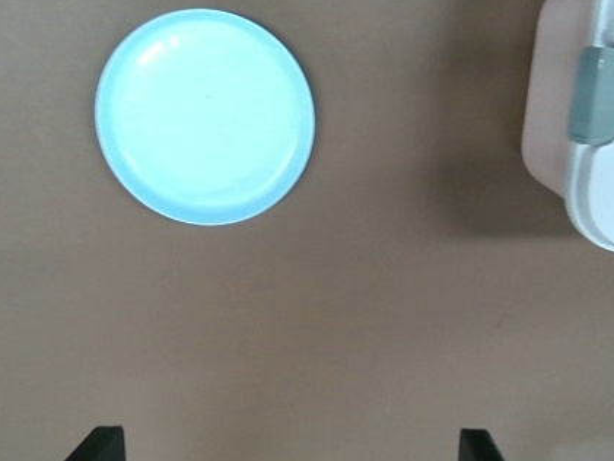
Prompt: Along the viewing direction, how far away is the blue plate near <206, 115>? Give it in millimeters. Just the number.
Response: 507

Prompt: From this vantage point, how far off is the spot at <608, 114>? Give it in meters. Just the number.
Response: 0.383

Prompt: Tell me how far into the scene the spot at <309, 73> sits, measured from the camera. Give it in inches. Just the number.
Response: 20.0

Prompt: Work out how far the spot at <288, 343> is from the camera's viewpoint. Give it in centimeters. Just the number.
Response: 59.6

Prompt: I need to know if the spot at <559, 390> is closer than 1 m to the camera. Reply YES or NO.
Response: YES.

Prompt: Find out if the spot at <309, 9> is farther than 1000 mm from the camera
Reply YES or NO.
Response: NO.

